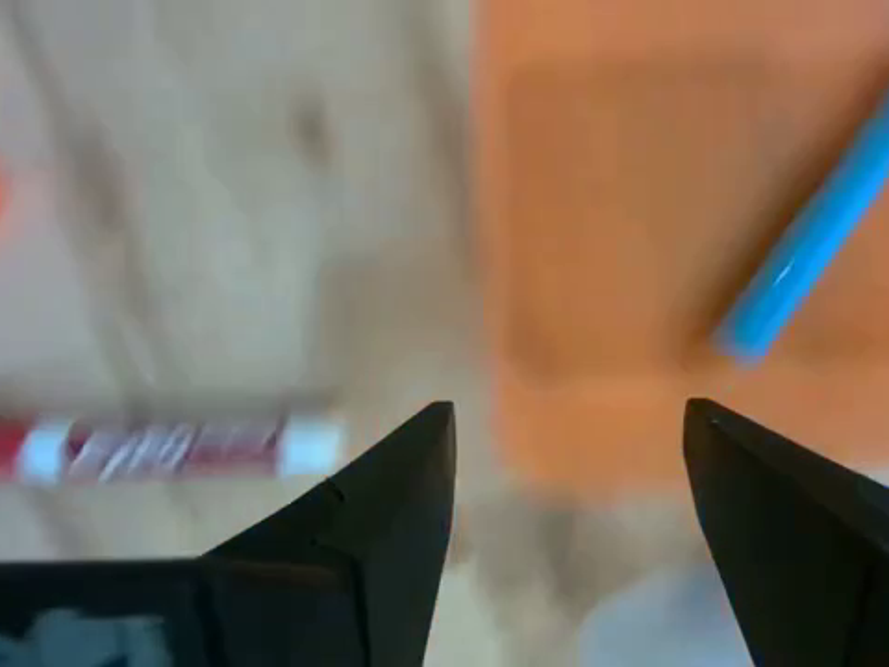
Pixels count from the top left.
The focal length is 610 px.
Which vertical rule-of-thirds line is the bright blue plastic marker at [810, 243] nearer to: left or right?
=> Right
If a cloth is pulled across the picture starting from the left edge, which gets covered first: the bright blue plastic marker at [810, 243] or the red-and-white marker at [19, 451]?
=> The red-and-white marker
